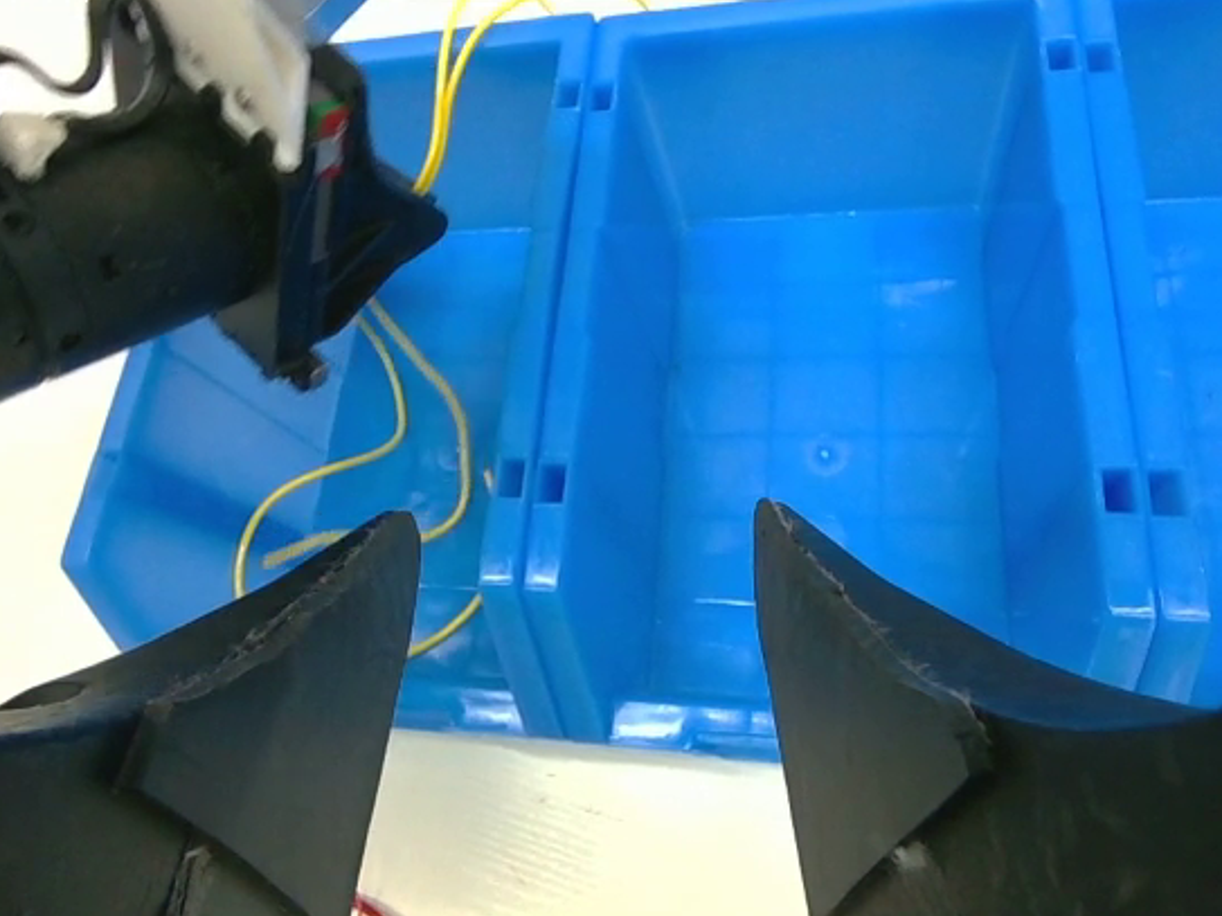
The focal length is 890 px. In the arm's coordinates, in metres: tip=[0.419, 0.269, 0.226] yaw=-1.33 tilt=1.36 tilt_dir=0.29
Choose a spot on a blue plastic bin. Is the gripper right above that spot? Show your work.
Blue plastic bin: at (1207, 52)
Spot straight below the gripper: (712, 689)
Gap right in the image ≈ 0.182 m
Gap up in the image ≈ 0.187 m
Image right, in the arm's axes = (cos(yaw), sin(yaw)) = (cos(-1.33), sin(-1.33)) = (0.238, -0.971)
Image up, in the arm's axes = (-sin(yaw), cos(yaw)) = (0.971, 0.238)
Move = gap right * image right + gap up * image up = 0.182 * (0.238, -0.971) + 0.187 * (0.971, 0.238) = (0.225, -0.132) m
New position = tip + move = (0.419, 0.269) + (0.225, -0.132) = (0.644, 0.137) m
Length of the move = sqrt(0.225^2 + (-0.132)^2) = 0.261 m
Lined up (within 0.02 m)? 0.261 >= 0.02, so no
